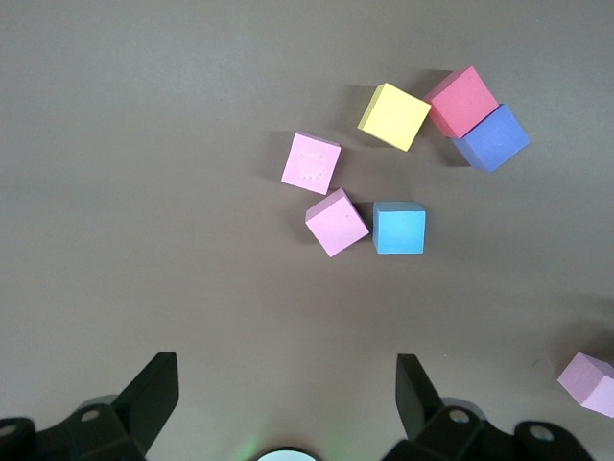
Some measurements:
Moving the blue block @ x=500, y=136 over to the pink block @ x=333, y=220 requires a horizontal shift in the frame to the left.
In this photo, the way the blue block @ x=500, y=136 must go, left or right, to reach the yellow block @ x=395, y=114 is left.
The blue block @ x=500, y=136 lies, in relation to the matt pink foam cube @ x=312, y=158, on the right side of it in the image.
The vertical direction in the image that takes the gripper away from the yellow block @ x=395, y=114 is down.
